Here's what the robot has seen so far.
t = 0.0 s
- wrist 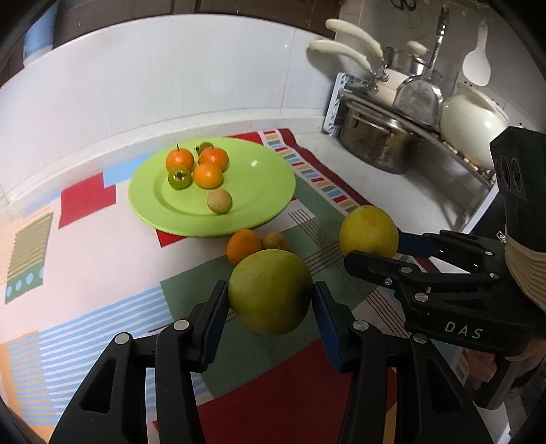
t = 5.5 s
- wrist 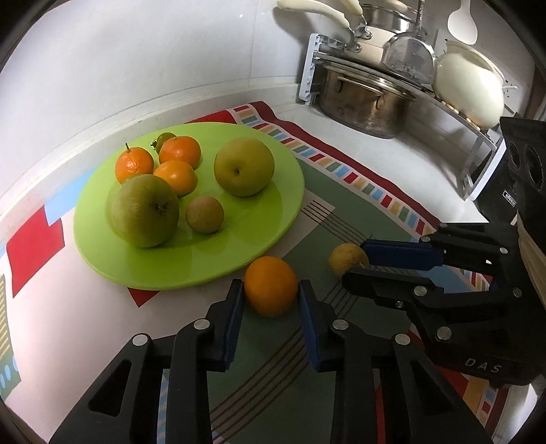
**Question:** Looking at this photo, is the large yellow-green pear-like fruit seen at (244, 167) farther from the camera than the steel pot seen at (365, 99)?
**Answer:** no

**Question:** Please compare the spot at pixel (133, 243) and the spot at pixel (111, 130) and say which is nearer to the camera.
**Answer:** the spot at pixel (133, 243)

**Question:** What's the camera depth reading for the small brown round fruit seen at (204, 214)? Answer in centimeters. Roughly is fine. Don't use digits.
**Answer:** fourteen centimetres

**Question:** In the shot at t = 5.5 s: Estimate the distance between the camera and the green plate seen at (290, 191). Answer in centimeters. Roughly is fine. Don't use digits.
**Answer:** seventeen centimetres

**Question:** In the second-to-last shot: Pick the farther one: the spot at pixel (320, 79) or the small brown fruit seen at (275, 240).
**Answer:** the spot at pixel (320, 79)

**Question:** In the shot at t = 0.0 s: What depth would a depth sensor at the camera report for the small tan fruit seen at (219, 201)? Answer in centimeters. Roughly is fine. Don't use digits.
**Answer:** twenty-two centimetres

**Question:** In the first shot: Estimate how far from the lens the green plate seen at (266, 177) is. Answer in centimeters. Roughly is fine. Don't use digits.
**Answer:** twenty-eight centimetres

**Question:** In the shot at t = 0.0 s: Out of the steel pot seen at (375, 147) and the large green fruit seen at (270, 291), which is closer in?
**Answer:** the large green fruit

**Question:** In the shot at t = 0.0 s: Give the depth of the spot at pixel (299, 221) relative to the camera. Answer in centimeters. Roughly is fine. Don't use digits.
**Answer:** twenty-five centimetres

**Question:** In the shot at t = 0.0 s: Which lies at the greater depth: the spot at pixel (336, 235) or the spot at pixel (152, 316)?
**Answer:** the spot at pixel (336, 235)

